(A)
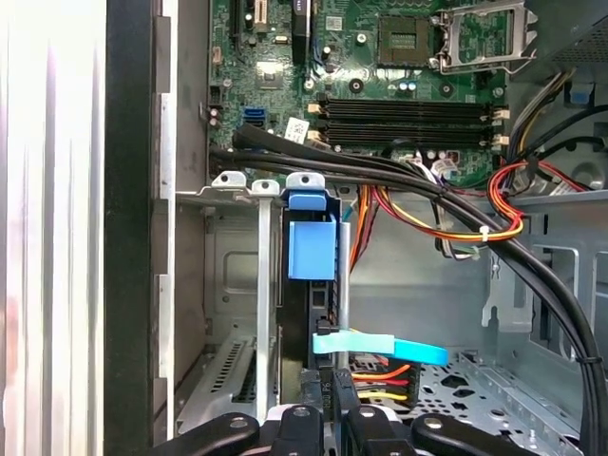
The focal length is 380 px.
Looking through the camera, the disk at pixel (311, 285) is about 17.6 cm away.
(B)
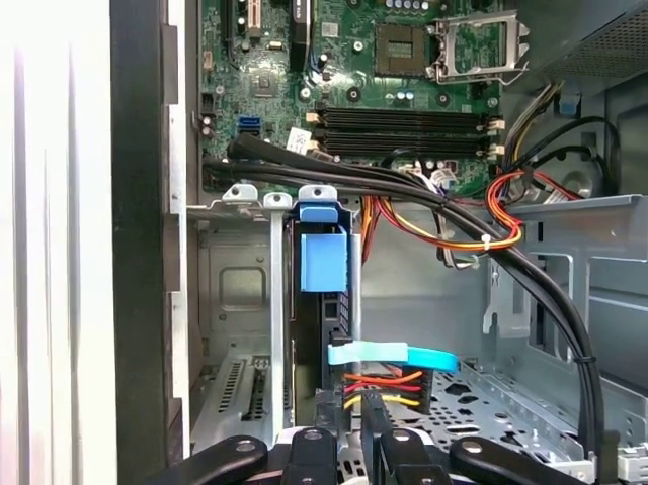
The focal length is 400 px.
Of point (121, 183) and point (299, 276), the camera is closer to point (121, 183).
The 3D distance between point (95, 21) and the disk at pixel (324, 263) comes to 29.5 cm.
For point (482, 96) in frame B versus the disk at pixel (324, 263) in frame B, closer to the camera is the disk at pixel (324, 263) in frame B.
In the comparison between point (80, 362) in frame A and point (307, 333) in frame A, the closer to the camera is point (307, 333) in frame A.
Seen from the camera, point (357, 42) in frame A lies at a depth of 30.9 cm.
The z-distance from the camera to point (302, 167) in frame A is 24.0 cm.
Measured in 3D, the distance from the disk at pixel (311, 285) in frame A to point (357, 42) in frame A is 22.9 cm.
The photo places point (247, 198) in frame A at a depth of 20.0 cm.
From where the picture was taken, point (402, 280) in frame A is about 33.3 cm away.
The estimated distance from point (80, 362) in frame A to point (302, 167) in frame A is 26.7 cm.
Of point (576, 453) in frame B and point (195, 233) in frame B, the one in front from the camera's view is point (576, 453) in frame B.
